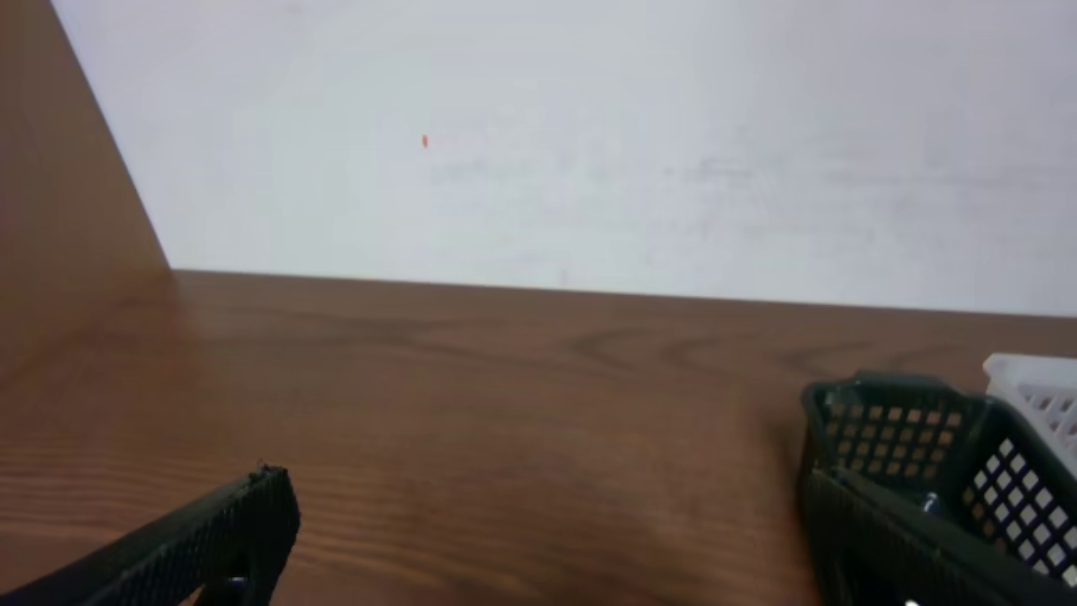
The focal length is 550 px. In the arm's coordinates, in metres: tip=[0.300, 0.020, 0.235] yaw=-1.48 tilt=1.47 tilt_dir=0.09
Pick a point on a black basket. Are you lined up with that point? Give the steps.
Black basket: at (936, 490)
Where the gripper would land if it went straight down: below the picture
Offset right in the picture ≈ 0.272 m
Offset up in the picture ≈ 0.187 m
Picture right, in the arm's axes = (cos(yaw), sin(yaw)) = (cos(-1.48), sin(-1.48)) = (0.091, -0.996)
Picture up, in the arm's axes = (-sin(yaw), cos(yaw)) = (0.996, 0.091)
Move = offset right × picture right + offset up × picture up = 0.272 × (0.091, -0.996) + 0.187 × (0.996, 0.091) = (0.211, -0.254) m
Target = tip + move = (0.300, 0.020) + (0.211, -0.254) = (0.511, -0.234) m
Distance to move = √(0.211² + (-0.254)²) = 0.330 m
Lined up (within 0.02 m)? 0.330 ≥ 0.02, so no
